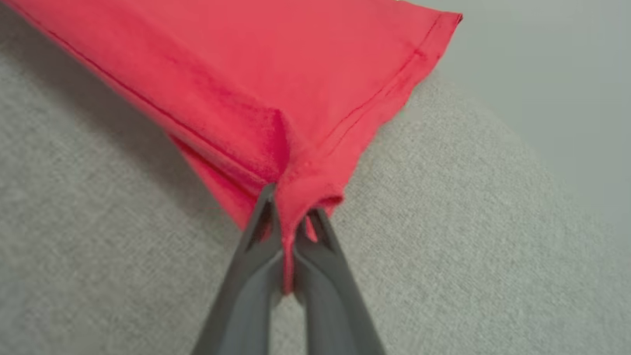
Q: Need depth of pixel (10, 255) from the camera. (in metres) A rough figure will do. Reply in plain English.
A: Relative to the camera, pixel (10, 255) sits at a depth of 0.11 m.
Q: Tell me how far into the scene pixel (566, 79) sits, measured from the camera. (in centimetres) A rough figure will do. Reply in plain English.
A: From the lens, pixel (566, 79) is about 52 cm away.
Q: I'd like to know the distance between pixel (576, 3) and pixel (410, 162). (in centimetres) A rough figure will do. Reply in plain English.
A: Going straight from pixel (576, 3) to pixel (410, 162) covers 40 cm.
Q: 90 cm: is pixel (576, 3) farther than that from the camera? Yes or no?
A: No.
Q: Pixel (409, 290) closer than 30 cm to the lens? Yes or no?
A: Yes.
